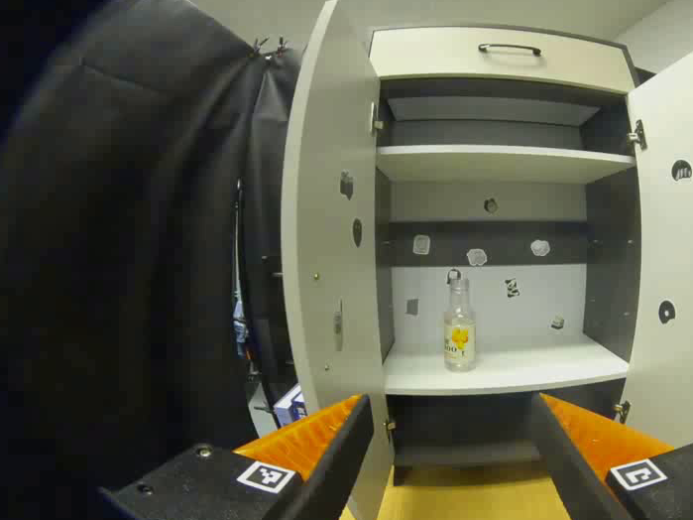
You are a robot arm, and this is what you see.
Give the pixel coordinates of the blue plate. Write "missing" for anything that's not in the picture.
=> missing
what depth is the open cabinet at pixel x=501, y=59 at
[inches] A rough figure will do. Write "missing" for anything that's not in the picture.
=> around 15 inches
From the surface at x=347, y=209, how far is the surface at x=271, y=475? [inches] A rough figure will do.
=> around 13 inches
